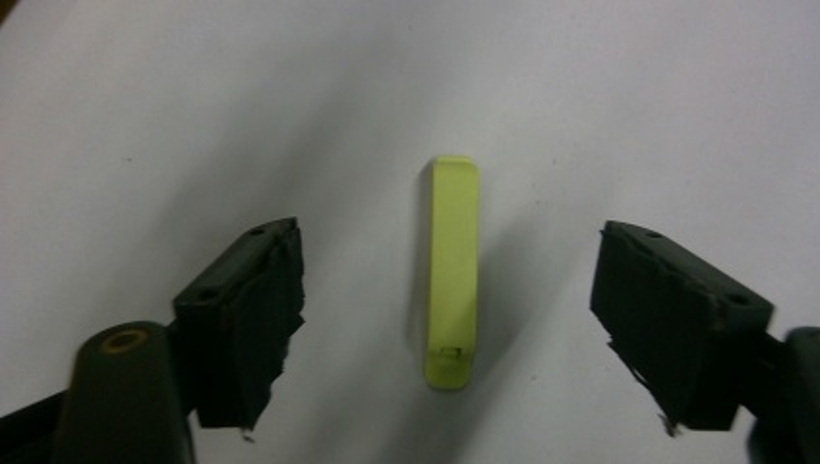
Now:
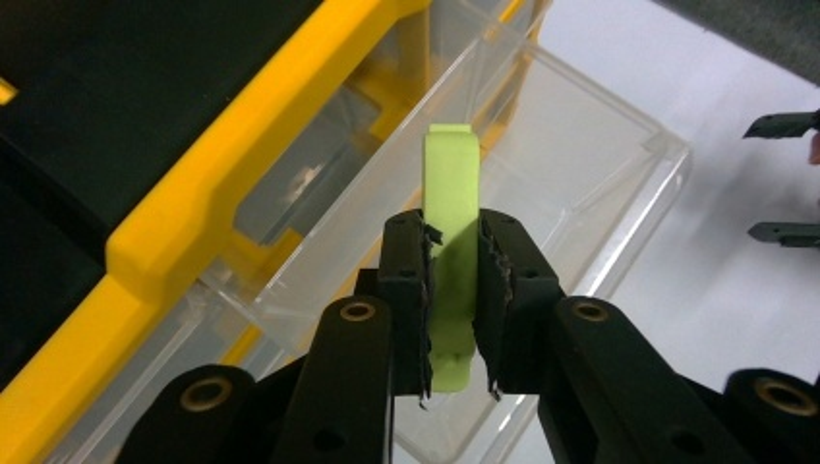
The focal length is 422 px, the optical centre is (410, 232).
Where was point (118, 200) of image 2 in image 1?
out of view
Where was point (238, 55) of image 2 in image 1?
out of view
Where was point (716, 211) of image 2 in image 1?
out of view
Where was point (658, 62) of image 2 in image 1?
out of view
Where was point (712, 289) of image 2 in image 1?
out of view
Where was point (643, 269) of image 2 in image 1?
out of view
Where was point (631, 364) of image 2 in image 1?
on the gripper
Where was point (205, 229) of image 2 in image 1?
out of view
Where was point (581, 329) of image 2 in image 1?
on the gripper
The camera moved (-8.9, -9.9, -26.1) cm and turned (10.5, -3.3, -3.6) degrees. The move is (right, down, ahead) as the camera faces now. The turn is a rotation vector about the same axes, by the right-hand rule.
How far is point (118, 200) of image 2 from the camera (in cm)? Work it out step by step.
In image 1: out of view, so can't triangulate
Depth by eye ~ 10.2 cm
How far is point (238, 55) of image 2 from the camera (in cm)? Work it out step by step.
In image 1: out of view, so can't triangulate
Depth by eye ~ 11.0 cm
